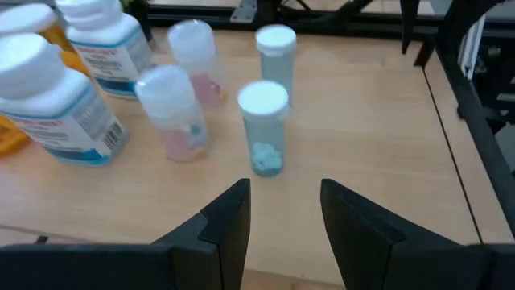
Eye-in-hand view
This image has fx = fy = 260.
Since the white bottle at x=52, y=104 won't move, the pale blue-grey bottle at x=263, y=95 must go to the left in the image to meet it.
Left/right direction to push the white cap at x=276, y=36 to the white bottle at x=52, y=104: left.
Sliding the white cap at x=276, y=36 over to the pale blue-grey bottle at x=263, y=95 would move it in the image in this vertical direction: down.
